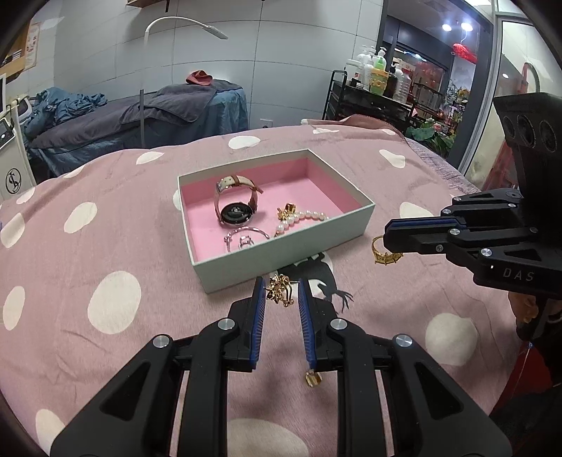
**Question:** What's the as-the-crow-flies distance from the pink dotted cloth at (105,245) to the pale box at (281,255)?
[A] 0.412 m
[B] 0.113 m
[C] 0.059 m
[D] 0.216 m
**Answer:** D

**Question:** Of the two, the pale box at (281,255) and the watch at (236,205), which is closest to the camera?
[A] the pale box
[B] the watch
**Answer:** A

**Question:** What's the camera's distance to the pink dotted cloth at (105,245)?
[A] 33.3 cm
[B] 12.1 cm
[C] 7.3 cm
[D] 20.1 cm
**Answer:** D

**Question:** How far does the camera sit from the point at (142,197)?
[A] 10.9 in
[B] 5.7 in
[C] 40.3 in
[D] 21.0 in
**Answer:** A

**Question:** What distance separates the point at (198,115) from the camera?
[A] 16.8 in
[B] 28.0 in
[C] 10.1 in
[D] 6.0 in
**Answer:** B

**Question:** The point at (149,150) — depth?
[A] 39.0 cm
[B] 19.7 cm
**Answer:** A

